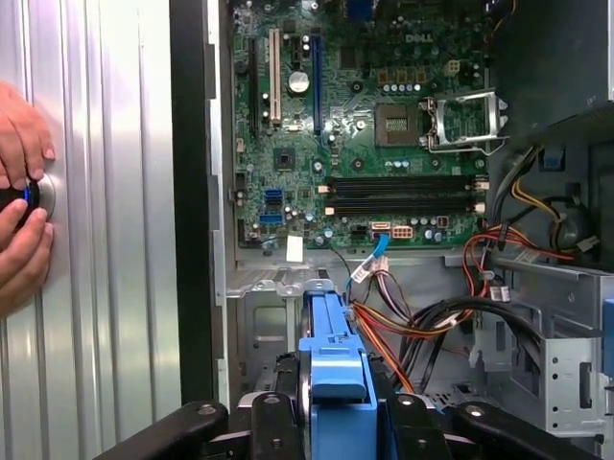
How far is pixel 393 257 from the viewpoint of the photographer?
0.381 metres

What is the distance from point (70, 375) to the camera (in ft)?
1.297

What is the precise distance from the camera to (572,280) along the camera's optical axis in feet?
0.797

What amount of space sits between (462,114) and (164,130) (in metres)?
0.299

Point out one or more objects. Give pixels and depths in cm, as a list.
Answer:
- blue bracket (331, 369): 12.2 cm

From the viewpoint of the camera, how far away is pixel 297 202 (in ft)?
1.217

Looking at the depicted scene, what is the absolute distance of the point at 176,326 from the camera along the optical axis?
0.393 metres

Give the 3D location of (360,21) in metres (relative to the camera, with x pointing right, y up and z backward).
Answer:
(0.052, 0.207, -0.366)

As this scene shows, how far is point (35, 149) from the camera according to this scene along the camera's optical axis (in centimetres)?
36.8

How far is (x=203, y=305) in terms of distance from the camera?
21.7cm

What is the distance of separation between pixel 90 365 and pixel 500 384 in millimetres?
411

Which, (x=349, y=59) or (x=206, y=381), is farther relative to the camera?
(x=349, y=59)

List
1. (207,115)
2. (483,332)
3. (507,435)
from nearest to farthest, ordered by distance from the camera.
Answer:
(507,435) < (207,115) < (483,332)

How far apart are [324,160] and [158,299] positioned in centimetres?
22.2

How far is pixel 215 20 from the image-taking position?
0.719 ft

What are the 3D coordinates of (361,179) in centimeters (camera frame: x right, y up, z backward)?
(5.2, 5.3, -36.5)

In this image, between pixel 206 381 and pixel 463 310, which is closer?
pixel 206 381

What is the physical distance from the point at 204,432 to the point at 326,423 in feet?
0.118
